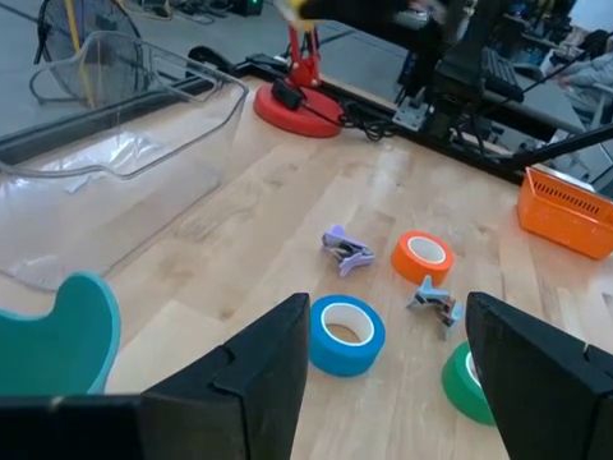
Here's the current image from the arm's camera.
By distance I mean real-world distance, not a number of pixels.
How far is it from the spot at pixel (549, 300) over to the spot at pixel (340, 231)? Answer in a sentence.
The distance of the spot at pixel (549, 300) from the spot at pixel (340, 231) is about 26.1 centimeters.

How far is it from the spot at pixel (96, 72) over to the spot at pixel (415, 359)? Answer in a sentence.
The distance of the spot at pixel (96, 72) from the spot at pixel (415, 359) is about 45.3 centimeters.

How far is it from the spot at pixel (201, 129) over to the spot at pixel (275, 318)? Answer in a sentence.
The distance of the spot at pixel (201, 129) from the spot at pixel (275, 318) is about 51.5 centimeters.

